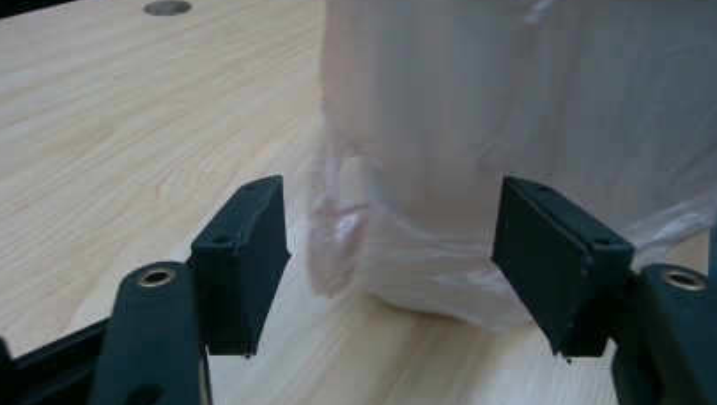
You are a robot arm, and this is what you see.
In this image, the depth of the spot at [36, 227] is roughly 204 millimetres.
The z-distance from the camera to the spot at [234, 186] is 233 millimetres.
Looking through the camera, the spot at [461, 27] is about 107 millimetres away.
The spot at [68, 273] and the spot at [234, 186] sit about 92 millimetres from each other.
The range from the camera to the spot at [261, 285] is 86 millimetres.
